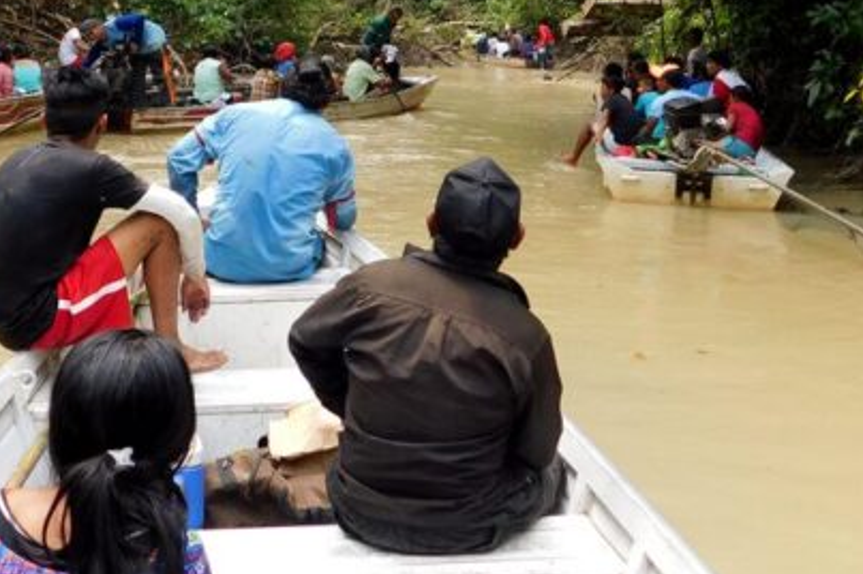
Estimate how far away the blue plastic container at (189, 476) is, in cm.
282.0
